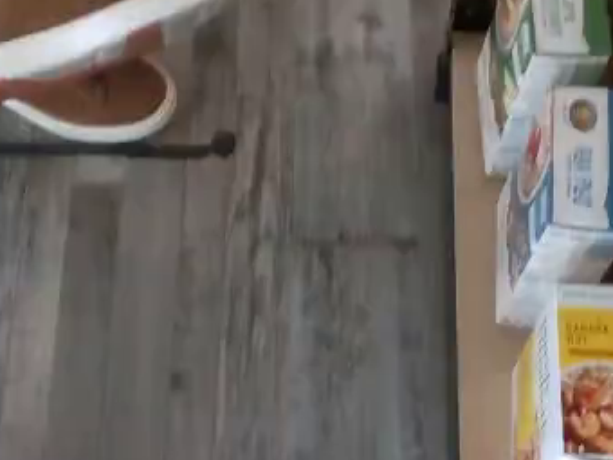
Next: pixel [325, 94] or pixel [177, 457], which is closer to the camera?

pixel [177, 457]

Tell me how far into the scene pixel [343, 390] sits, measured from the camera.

That's 1.07 m.

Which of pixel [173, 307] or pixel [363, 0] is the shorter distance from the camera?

The closer one is pixel [173, 307].

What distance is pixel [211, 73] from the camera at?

About 1.25 m from the camera.

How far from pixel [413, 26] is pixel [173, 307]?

approx 0.44 m

